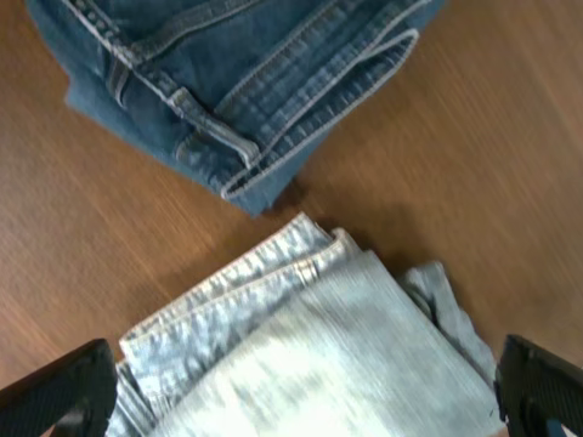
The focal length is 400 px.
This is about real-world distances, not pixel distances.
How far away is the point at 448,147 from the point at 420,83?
0.060 m

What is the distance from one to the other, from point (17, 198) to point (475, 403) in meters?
0.330

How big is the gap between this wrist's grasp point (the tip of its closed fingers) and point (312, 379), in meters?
0.175

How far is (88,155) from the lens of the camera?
0.267 metres

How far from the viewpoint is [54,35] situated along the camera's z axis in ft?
0.781

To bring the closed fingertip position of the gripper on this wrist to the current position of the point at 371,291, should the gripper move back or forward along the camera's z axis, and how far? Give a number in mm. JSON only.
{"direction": "forward", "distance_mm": 154}

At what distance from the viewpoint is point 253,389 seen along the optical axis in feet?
0.794

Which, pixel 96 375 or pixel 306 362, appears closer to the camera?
pixel 96 375

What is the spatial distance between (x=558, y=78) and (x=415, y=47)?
0.155 meters

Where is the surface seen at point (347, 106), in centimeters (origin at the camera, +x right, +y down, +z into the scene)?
(3.8, -7.4, 25.9)

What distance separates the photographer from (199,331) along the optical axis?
0.252m

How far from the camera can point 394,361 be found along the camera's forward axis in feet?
0.851

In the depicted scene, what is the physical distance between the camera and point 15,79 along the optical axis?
259 millimetres

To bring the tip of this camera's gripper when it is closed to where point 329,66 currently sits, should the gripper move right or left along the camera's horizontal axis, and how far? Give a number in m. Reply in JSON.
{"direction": "right", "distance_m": 0.021}

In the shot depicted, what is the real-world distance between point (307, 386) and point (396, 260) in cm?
12.1

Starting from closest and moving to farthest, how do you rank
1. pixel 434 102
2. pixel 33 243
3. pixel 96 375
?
pixel 96 375 < pixel 33 243 < pixel 434 102

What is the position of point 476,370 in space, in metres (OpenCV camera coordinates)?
(0.133, 0.110, 0.275)

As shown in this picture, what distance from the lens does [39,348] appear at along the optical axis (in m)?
0.253

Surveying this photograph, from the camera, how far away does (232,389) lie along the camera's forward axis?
23.9 centimetres

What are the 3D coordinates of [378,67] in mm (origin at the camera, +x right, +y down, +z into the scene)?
(58, -101, 261)

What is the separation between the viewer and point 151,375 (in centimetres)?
24.2

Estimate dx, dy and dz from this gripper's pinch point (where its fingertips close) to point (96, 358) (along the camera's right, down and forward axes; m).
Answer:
(-0.047, -0.003, -0.006)

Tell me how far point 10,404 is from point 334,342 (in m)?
0.203

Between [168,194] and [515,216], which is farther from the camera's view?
[515,216]

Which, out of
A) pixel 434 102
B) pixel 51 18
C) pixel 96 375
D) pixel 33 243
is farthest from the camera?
pixel 434 102

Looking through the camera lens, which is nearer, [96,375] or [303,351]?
[96,375]

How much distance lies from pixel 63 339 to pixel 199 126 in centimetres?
16.2
